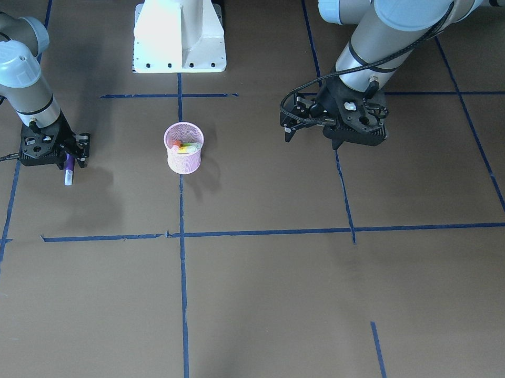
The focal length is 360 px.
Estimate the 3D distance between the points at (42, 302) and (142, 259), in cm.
22.2
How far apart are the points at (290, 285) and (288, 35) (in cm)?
75.4
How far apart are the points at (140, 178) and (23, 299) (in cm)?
36.3
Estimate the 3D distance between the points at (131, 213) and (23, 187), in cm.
26.5
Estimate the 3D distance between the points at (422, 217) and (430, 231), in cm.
3.8
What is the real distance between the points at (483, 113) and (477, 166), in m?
0.18
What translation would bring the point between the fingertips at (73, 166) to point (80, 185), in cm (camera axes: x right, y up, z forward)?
2.0, -4.6, -0.9
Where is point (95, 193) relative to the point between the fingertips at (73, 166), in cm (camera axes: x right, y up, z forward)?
5.9, -6.7, -1.6
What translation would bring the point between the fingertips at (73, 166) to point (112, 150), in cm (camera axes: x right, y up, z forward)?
8.6, 4.4, 3.5
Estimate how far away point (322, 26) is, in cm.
112.9
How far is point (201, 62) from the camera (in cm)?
102.5
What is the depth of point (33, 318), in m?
0.75
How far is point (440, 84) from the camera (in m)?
1.06
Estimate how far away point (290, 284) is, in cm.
80.0
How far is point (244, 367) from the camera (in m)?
0.73
